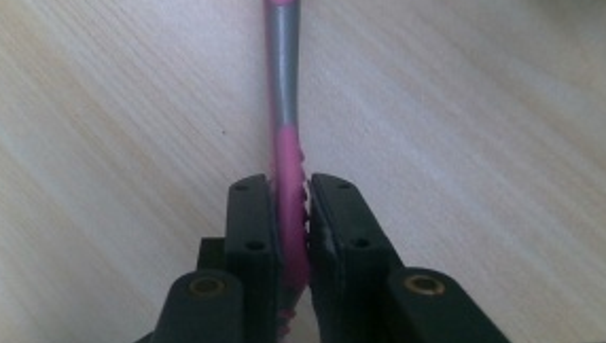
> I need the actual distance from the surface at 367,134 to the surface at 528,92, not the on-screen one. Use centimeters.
4.7 centimeters.
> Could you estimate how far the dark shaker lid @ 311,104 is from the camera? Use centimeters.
No dark shaker lid visible.
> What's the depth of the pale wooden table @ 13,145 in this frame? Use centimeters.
12.4 centimeters.
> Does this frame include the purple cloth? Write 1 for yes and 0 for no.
0
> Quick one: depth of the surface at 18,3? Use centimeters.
12.6 centimeters.
